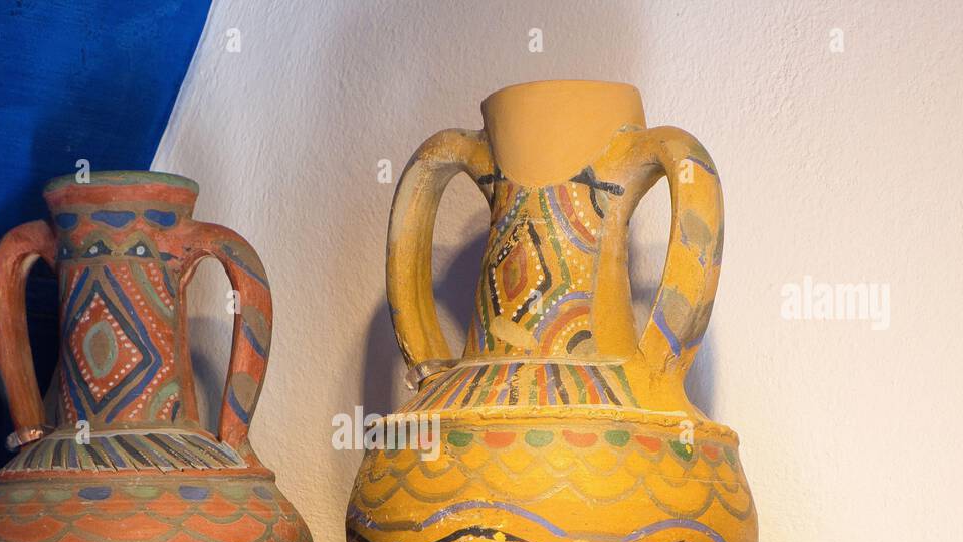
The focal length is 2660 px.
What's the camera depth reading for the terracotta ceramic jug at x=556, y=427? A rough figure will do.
~129 cm.
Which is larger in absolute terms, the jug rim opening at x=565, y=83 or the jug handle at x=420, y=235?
The jug handle.
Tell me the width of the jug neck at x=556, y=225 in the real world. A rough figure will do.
~7 cm.
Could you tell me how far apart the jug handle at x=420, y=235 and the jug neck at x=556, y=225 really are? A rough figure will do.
~9 cm.
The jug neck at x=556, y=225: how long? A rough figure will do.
~14 cm.
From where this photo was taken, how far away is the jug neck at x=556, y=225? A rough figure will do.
~135 cm.
